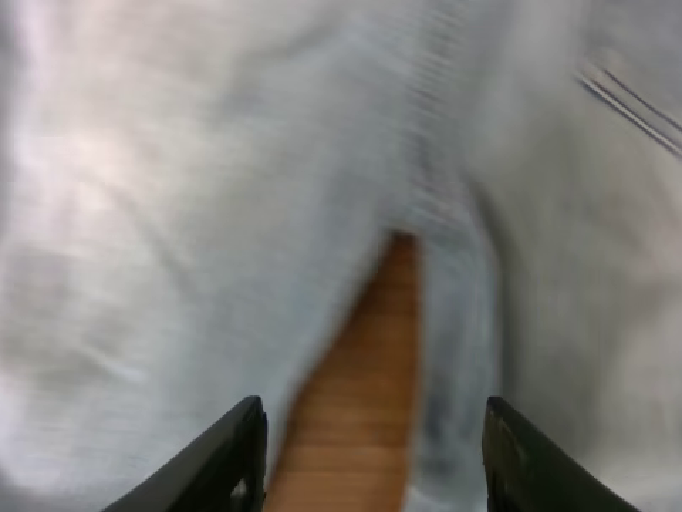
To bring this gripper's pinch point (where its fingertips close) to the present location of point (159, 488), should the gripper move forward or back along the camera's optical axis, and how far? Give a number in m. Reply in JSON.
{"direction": "back", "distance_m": 0.032}

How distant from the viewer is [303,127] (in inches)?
7.50

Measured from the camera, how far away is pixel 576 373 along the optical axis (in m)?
0.211

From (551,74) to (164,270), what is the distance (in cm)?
18.4

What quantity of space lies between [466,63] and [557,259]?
0.314 feet

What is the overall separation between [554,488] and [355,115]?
0.161m

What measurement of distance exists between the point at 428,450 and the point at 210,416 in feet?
0.327

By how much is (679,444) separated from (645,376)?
4.4 cm

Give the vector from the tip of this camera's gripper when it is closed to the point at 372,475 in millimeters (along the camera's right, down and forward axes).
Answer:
(8, 68, 118)

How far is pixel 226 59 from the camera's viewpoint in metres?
0.186

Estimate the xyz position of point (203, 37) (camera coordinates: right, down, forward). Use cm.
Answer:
(-5.3, -8.5, 18.4)

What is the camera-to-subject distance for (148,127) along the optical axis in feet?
0.617

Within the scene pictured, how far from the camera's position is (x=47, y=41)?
0.182m

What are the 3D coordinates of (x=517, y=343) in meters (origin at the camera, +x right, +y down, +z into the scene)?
(0.082, 0.041, 0.208)

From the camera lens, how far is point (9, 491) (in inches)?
8.09

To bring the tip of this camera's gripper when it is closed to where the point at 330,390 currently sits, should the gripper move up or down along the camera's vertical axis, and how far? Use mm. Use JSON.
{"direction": "down", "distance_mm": 26}

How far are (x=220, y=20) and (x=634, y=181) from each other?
0.626ft

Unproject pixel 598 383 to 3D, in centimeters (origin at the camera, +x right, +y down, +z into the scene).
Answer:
(12.5, 6.2, 21.2)

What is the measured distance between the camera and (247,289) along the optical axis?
199 mm

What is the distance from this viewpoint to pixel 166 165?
0.190 m

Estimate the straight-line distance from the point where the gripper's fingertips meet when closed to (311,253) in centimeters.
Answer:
11.0

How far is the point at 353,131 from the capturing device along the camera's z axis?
0.628 ft
